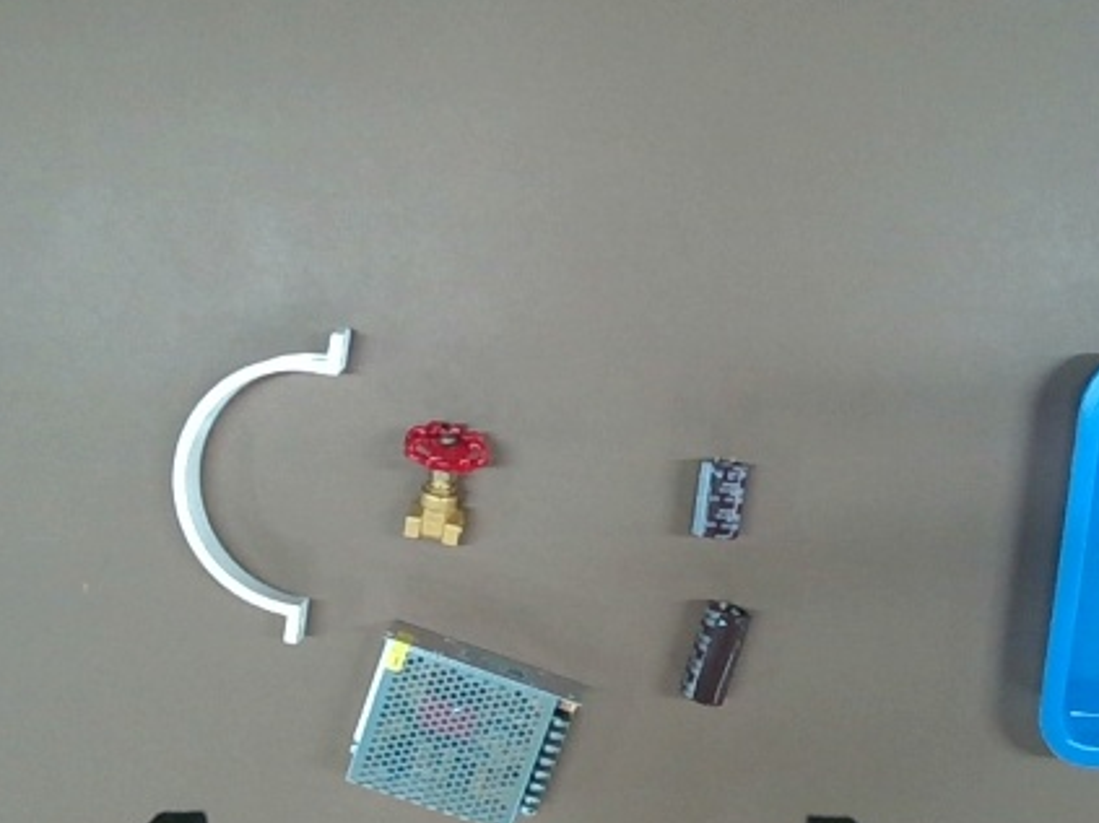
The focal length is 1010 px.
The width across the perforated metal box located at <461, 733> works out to 0.126m.
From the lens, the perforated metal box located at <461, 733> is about 0.637m away.
